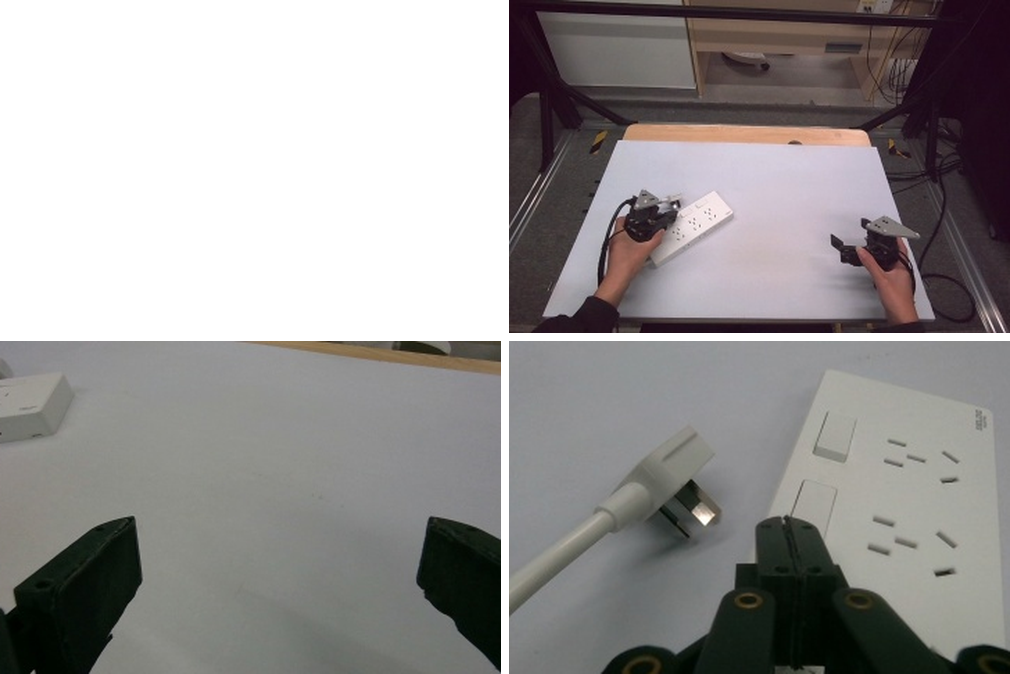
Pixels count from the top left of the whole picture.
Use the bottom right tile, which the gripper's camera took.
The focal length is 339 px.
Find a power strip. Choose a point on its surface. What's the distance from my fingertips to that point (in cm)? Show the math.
Where the fingertips would meet: at (777, 549), depth ≈ 11.4 cm
Power strip: at (900, 497), depth ≈ 13.2 cm
Forward = object depth − fingertip depth = 13.2 − 11.4 = 1.8 cm
Right of the fingertips ≈ 5.0 cm
Down from the fingertips ≈ -1.9 cm
Total distance = √(forward² + right² + down²) = √(1.8² + 5.0² + (-1.9)²) = 5.6 cm
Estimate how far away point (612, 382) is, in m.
0.200
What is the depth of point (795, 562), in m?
0.082
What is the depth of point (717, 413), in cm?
19.0
